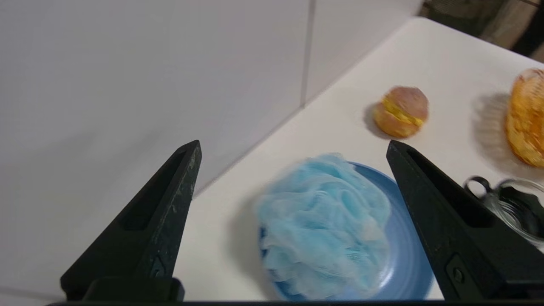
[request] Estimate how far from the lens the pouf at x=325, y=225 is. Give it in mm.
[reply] 345 mm.
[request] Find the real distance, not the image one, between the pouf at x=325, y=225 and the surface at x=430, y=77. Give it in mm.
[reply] 352 mm.
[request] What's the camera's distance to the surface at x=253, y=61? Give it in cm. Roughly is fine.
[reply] 31 cm.
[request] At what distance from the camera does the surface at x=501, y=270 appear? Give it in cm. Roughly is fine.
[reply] 6 cm.
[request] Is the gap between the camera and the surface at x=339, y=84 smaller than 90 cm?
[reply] Yes.
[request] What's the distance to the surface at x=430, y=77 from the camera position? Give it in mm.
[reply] 494 mm.
